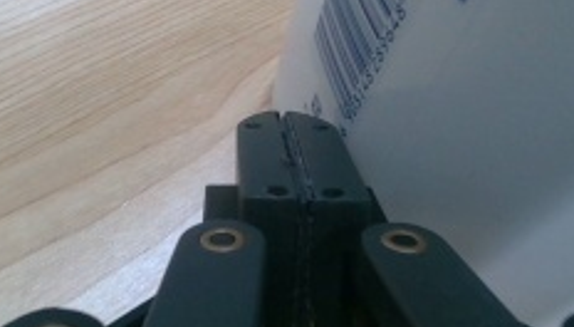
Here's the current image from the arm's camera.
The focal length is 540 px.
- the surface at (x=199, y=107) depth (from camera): 6.0 inches.
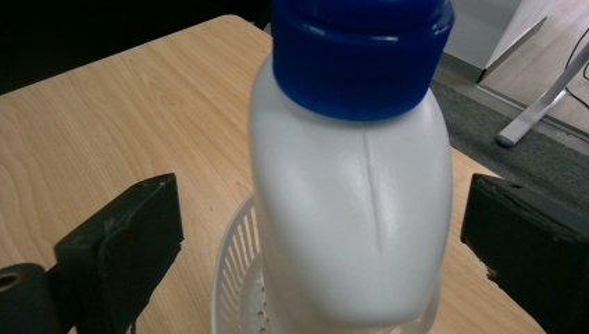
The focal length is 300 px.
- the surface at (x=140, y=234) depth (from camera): 2.8 inches.
